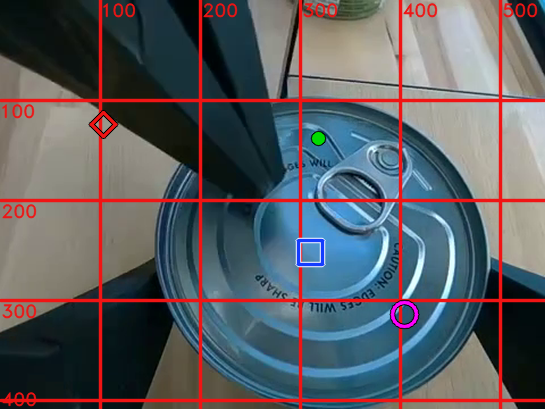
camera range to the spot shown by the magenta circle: 0.085 m
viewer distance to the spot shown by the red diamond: 0.195 m
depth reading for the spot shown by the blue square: 0.092 m
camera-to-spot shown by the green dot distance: 0.107 m
